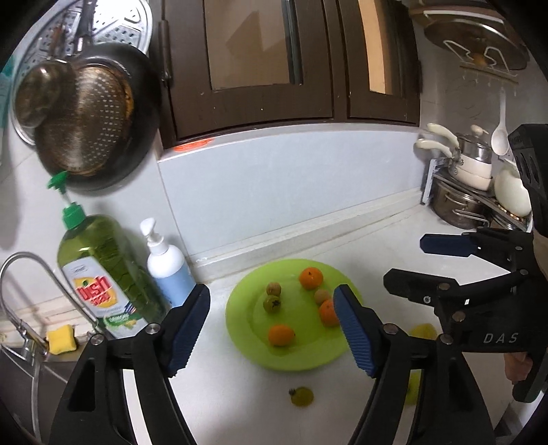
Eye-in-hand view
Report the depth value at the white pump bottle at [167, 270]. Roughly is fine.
27 centimetres
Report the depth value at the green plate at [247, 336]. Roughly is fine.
29 centimetres
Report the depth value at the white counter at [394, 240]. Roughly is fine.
46 centimetres
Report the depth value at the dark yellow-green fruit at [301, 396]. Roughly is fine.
20 centimetres
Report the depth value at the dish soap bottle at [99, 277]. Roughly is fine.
19 centimetres
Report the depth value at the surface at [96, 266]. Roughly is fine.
18 centimetres
